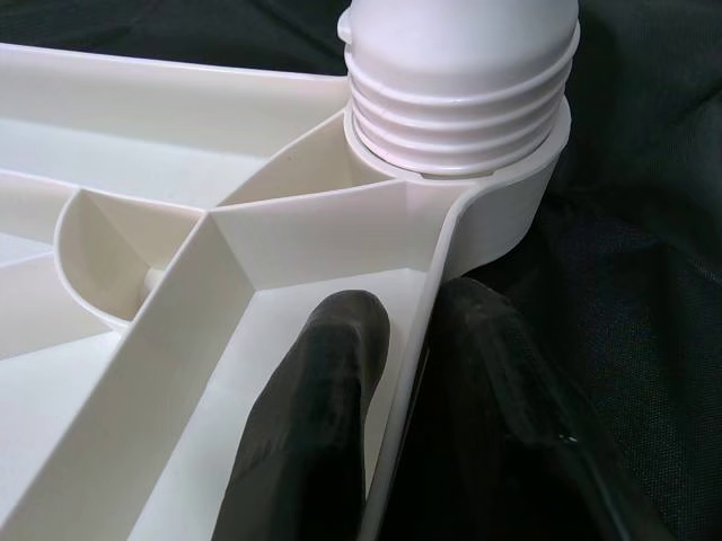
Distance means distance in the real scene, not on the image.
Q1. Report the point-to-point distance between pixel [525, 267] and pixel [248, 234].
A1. Approx. 7.6 cm

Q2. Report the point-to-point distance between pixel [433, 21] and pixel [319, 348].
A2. Approx. 6.7 cm

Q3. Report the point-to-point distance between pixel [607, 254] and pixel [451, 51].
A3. Approx. 7.1 cm

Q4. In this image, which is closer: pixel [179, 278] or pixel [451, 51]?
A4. Pixel [451, 51]

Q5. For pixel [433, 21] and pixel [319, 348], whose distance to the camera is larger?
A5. Pixel [433, 21]

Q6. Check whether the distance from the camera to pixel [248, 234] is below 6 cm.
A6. No

